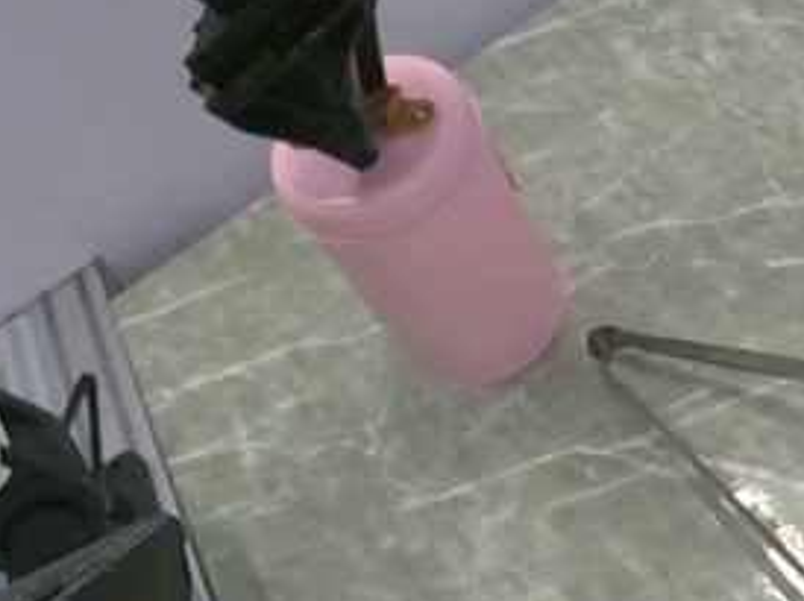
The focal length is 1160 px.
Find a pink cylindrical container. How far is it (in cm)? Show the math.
Pixel: (432, 238)
Edges: (357, 289), (509, 173)
Apparent size = sqrt((509 - 357)**2 + (289 - 173)**2) = 191 px
Actual size ~ 9.9 cm
Depth = focal length * actual size / apparent size = 1160 * 9.9 / 191 = 60.1 cm
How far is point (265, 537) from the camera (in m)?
0.67
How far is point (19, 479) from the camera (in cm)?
54.8
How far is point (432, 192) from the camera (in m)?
0.56
